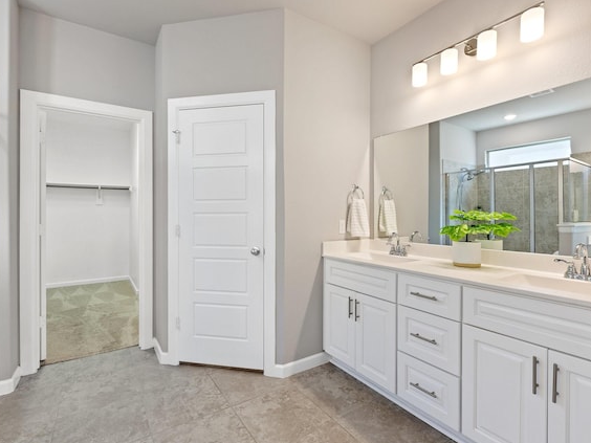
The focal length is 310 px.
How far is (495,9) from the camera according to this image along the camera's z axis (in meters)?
1.95

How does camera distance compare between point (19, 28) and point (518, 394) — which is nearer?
point (518, 394)

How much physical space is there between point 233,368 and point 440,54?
2.79 metres

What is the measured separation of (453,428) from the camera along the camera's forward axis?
1.61m

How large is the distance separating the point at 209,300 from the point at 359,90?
2187mm

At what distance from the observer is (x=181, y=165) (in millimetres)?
2495

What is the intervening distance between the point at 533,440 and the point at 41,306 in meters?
3.24

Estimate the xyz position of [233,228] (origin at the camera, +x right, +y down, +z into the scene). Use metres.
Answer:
(-0.48, 0.06, 2.44)

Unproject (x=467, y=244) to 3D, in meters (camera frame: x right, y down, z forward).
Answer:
(1.04, 0.14, 1.90)

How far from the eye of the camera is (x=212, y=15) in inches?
94.3

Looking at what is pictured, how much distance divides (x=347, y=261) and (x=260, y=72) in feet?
5.11

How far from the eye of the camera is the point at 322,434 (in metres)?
1.74

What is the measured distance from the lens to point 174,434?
1.73 meters

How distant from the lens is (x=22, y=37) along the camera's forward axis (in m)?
2.37

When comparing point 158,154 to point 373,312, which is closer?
point 373,312

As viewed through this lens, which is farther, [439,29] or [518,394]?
[439,29]

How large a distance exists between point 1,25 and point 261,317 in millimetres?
2671

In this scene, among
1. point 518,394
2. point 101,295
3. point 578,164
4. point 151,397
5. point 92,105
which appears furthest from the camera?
point 101,295

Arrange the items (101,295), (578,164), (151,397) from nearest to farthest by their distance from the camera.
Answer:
(578,164), (151,397), (101,295)

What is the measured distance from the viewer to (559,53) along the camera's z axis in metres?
1.70

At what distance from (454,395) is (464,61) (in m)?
2.07

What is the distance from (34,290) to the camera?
2.38 metres

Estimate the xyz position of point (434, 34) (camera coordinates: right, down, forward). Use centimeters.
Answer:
(102, -137, 230)
